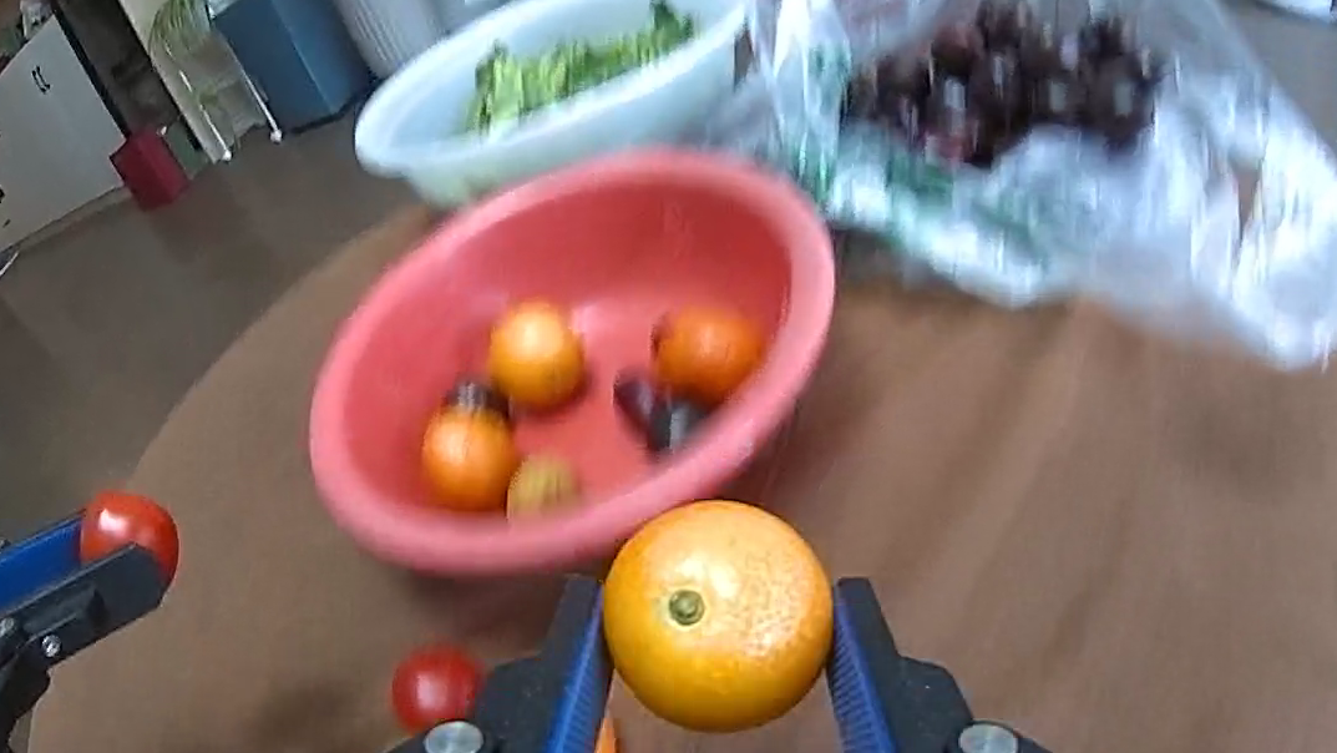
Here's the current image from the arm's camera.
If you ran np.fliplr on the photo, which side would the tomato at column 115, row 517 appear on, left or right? right
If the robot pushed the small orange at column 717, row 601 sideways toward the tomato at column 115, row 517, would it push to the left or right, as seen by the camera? left
